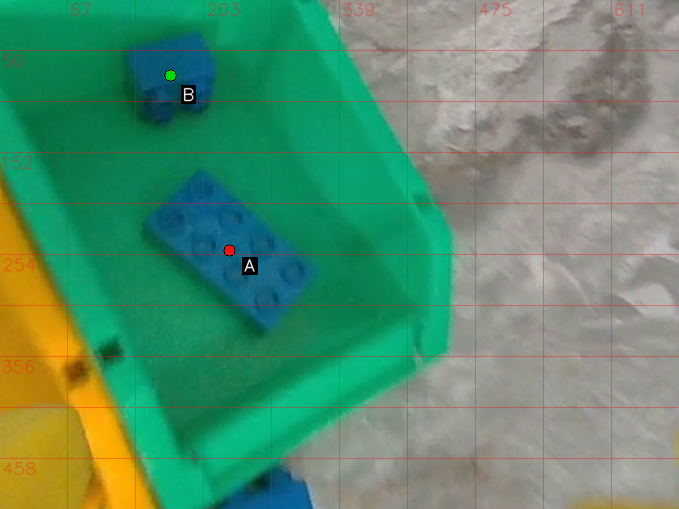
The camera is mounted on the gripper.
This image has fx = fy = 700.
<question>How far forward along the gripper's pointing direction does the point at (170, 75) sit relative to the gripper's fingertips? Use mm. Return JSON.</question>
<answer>{"estimate_mm": 198}</answer>
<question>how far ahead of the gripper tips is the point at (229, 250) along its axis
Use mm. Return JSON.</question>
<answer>{"estimate_mm": 168}</answer>
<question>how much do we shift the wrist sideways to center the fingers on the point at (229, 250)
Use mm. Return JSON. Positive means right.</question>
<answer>{"right_mm": -80}</answer>
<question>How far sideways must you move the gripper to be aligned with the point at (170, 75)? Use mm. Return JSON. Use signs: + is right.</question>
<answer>{"right_mm": -104}</answer>
